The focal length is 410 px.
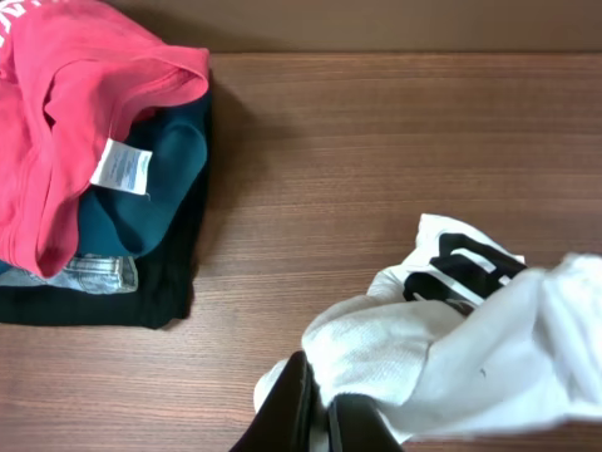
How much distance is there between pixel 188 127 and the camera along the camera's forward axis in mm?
325

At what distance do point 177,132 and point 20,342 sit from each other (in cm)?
26.0

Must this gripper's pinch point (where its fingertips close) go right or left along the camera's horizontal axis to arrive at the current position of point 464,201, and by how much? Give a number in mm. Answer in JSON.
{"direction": "right", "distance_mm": 156}

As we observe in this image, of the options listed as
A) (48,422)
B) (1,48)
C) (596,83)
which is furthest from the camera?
(596,83)

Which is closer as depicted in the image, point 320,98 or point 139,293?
point 139,293

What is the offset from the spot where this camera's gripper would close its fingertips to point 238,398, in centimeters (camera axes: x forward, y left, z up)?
(26.9, 5.9, -11.9)

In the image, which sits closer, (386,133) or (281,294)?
(281,294)

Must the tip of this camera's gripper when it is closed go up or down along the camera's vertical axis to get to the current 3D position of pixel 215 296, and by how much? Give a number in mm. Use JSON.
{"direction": "down", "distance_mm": 33}

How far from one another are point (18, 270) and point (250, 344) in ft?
0.67

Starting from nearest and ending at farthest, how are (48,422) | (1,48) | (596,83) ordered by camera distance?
(1,48), (48,422), (596,83)

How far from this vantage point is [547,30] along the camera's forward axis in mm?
393

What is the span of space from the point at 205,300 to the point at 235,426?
4.50 inches

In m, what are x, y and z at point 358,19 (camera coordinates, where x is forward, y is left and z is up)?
(0.399, -0.057, 0.204)

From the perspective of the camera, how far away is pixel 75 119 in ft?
0.92

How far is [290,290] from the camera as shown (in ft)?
1.26

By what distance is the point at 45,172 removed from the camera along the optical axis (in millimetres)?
301

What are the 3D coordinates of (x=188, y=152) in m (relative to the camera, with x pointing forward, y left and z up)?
(0.334, 0.090, 0.059)

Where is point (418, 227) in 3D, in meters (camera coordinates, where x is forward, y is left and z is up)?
(0.386, -0.113, -0.002)

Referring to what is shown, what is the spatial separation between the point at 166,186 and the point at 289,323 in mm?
161

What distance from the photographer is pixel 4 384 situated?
1.276ft

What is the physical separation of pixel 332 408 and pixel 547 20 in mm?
454

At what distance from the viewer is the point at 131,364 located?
381 mm

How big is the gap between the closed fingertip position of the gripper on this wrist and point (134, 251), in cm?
26.4

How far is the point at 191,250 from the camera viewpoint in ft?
1.31

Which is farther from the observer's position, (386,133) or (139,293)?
(386,133)

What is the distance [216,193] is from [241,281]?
94 millimetres

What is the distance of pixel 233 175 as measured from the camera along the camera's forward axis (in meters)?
0.42
